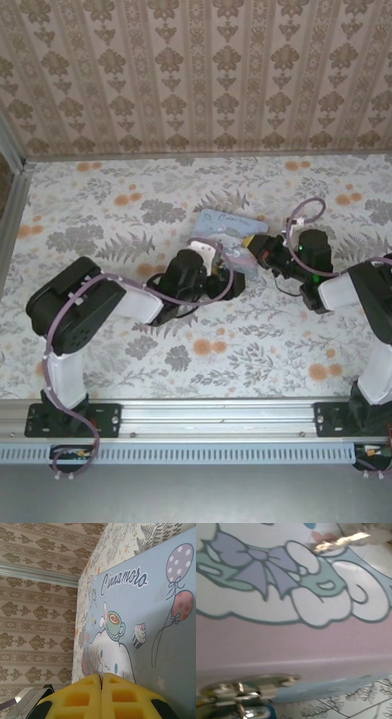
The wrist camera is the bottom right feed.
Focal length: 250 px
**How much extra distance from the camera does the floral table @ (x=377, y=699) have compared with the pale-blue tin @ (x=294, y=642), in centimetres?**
9.9

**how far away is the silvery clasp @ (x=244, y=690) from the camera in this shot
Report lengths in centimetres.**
6.2

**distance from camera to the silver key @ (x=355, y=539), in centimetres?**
7.8

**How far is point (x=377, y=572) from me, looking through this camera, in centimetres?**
7.9

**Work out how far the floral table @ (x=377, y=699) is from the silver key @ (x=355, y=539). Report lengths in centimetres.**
11.0

